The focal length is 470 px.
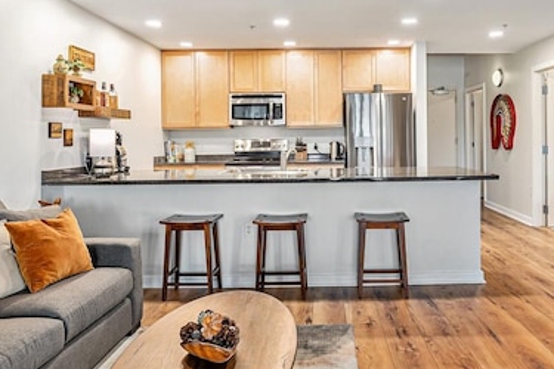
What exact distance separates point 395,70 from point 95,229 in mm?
4097

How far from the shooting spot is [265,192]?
13.1 feet

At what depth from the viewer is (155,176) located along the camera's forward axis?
4.17 meters

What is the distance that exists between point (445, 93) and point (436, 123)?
0.58m

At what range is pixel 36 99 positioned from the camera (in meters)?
3.77

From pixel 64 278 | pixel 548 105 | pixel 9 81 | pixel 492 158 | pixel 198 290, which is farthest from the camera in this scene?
pixel 492 158

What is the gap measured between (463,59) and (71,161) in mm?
6762

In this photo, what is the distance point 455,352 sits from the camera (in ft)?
8.78

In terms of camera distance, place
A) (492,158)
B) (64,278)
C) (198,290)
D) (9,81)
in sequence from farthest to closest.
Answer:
(492,158) → (198,290) → (9,81) → (64,278)

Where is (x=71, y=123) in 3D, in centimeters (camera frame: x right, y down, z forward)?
(-177, -56, 428)

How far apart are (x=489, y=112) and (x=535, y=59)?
61.9 inches

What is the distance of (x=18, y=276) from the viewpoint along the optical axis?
2.59m

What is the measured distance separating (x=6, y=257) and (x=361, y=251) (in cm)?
228

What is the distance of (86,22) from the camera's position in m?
4.45

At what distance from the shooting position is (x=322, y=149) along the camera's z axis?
6.60 m

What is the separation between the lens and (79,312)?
2.46 metres

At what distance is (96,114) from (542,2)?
4183 mm

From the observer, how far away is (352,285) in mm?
3949

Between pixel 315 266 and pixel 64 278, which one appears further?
pixel 315 266

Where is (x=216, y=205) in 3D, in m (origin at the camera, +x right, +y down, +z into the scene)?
(-0.49, 0.17, 4.05)

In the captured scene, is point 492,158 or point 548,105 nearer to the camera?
point 548,105

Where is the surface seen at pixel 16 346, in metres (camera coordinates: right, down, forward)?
(-1.00, 0.62, 2.04)
